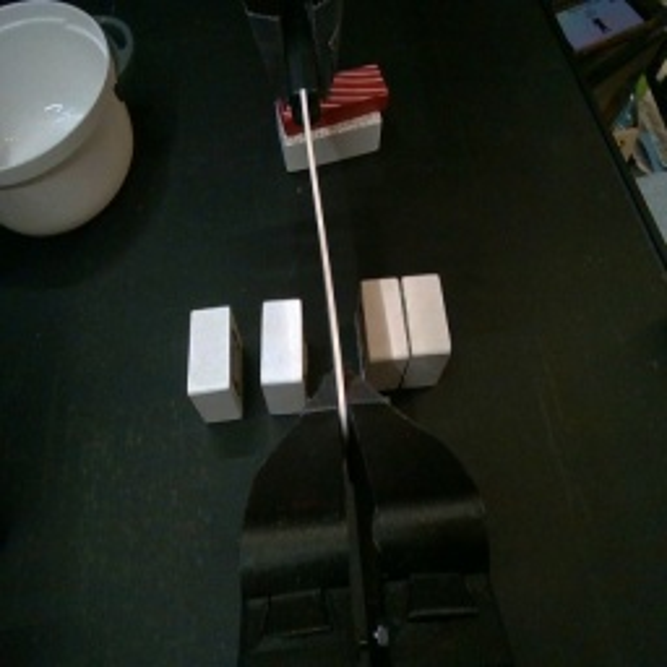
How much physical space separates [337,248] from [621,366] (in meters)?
0.19

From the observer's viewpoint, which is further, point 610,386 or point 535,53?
point 535,53

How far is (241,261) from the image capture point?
28.9cm

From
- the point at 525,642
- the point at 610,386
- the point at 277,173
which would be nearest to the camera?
the point at 525,642

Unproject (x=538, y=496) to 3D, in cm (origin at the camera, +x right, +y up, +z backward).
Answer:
(11.5, -6.8, -23.0)

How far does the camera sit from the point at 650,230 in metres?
0.29

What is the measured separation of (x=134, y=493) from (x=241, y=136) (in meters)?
0.22

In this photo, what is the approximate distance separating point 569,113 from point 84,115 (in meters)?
0.36

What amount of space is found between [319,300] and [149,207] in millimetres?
144

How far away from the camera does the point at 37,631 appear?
20.7cm

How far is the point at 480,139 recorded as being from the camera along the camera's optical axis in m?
0.33

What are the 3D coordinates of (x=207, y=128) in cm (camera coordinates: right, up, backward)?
(-10.6, 12.9, -33.7)

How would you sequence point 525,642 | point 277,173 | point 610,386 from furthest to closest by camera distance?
point 277,173 > point 610,386 > point 525,642

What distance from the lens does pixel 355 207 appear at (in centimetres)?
30.5

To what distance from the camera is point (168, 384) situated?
253mm

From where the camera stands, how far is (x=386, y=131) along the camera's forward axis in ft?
1.09

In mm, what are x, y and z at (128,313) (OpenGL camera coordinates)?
(-138, 11, -272)

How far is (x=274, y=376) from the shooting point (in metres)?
0.21

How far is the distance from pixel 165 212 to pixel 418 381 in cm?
20.7

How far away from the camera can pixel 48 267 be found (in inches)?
11.18

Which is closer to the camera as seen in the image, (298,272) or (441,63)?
(298,272)

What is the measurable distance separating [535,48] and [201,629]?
429mm
